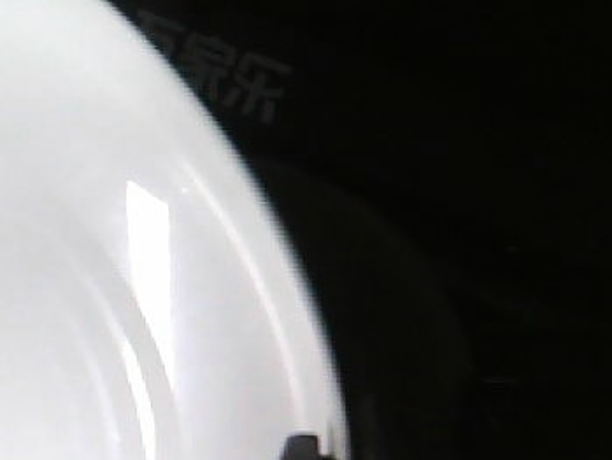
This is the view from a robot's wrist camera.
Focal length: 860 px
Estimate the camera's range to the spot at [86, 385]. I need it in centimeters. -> 13.9 centimeters
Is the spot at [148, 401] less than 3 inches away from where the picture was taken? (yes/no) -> No
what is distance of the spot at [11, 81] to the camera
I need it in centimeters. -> 14.0 centimeters
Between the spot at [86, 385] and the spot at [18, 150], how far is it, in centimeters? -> 3.9 centimeters
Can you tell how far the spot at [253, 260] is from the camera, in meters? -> 0.130 meters
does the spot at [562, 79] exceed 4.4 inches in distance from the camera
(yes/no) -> Yes
